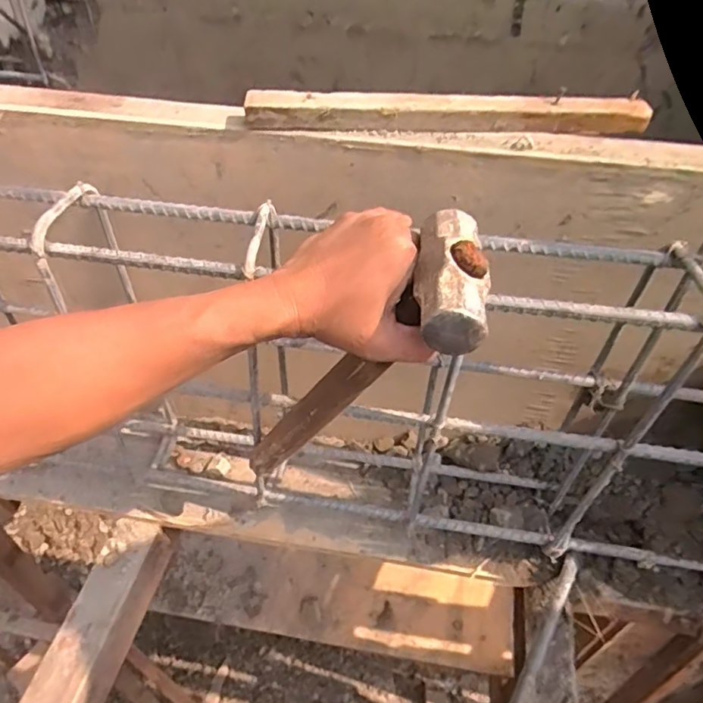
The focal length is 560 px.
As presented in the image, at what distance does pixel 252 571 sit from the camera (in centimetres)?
168.8

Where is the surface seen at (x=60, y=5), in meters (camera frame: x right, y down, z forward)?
(-0.522, -0.621, 1.003)

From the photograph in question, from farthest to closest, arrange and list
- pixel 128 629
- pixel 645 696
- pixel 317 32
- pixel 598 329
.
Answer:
pixel 645 696
pixel 317 32
pixel 128 629
pixel 598 329

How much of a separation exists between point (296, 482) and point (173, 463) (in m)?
0.159

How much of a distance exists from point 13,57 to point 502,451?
133.0 centimetres

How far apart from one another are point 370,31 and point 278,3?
15.4cm

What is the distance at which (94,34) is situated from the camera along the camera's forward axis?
103.8cm

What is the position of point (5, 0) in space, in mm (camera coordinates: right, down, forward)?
(-714, -725, 1152)

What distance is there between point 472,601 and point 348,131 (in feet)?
4.835

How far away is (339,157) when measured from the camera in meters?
0.483

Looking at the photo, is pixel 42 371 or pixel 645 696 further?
pixel 645 696

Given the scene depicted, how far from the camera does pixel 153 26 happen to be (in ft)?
3.282

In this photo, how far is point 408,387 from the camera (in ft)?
2.151

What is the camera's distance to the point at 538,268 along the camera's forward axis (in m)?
0.521

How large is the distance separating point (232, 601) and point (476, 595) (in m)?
0.717

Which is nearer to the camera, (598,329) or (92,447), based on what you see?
(598,329)

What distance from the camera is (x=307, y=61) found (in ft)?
3.252

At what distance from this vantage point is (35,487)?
2.237ft

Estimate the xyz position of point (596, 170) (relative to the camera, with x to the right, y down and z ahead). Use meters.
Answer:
(0.201, -0.148, 0.458)

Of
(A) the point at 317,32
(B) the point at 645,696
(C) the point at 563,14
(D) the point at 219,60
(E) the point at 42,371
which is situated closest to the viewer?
(E) the point at 42,371

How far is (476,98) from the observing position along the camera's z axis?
1.585 feet

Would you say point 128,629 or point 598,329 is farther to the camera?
point 128,629

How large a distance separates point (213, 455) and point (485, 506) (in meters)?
0.340
